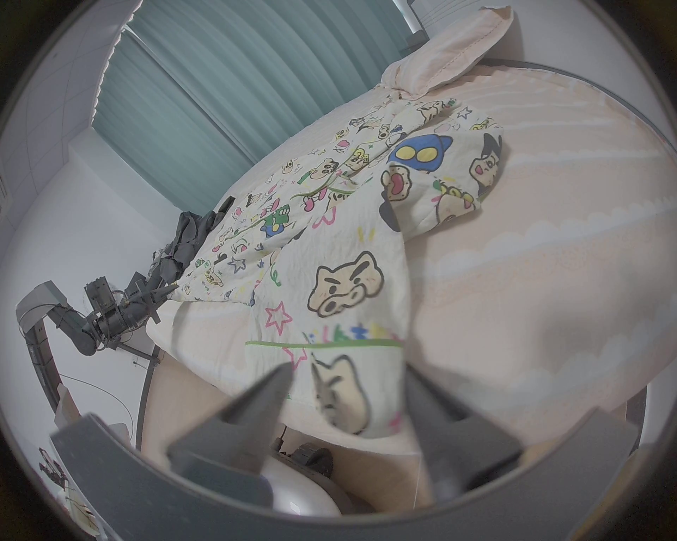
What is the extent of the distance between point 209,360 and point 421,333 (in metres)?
0.24

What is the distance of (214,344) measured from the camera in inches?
7.48

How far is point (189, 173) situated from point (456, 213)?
262.9cm

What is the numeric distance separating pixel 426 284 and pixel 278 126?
182.1 cm

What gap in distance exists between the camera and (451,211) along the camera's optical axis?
107mm

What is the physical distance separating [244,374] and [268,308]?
7.0cm

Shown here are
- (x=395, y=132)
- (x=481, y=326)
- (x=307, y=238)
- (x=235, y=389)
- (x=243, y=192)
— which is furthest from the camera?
(x=243, y=192)

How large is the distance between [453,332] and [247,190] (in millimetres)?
800

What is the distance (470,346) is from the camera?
0.07 m

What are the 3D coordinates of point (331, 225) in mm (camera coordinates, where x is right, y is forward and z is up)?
(-4, 117, 30)

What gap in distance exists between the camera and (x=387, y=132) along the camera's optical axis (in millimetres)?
223

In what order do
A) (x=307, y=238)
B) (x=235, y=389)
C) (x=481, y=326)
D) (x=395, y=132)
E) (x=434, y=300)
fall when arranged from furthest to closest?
(x=395, y=132)
(x=235, y=389)
(x=307, y=238)
(x=434, y=300)
(x=481, y=326)

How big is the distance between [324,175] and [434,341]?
260 millimetres

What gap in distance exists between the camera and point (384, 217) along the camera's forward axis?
0.334 ft

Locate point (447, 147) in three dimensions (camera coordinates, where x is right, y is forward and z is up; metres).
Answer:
(0.079, 0.104, 0.089)

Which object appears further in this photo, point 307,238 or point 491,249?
point 307,238

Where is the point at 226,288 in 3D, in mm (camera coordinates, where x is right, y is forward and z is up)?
(-160, 236, -25)

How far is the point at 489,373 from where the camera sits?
63 mm

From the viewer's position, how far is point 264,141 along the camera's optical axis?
1392mm

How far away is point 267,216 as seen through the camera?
28.2 cm

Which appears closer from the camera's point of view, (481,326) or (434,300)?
(481,326)

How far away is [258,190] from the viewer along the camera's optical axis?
485 millimetres

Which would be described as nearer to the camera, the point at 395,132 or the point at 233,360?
the point at 233,360
